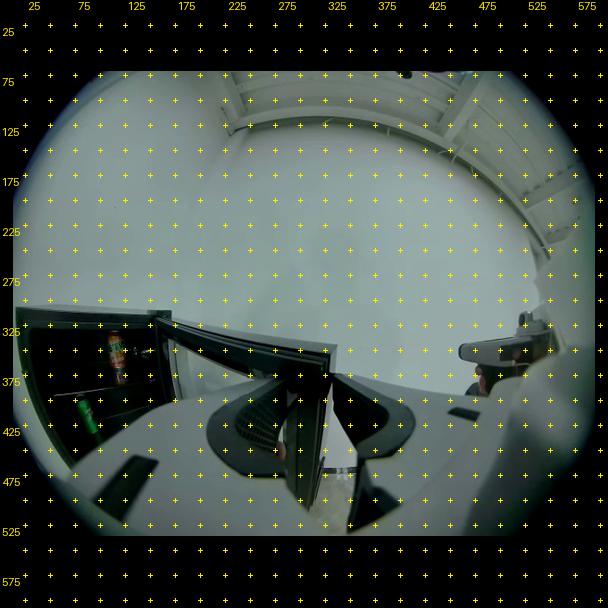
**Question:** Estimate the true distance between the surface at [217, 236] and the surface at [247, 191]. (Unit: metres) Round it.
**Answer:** ~0.32 meters

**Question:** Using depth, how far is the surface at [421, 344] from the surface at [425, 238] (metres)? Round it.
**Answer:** Looks like 0.55 meters.

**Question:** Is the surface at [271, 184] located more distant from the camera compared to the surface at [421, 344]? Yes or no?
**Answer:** Yes.

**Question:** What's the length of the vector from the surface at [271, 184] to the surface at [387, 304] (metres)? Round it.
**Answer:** I get 0.90 meters.

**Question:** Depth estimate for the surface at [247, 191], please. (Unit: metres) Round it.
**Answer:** It's 0.64 meters away.

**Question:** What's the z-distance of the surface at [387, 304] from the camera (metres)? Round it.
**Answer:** Estimated at 0.56 meters.

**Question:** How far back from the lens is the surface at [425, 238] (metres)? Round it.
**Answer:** About 0.55 meters from the camera.

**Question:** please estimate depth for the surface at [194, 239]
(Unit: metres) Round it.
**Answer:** Somewhere near 0.62 meters.

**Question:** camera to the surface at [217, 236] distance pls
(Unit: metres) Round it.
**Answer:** The camera is 0.63 meters from the surface at [217, 236].

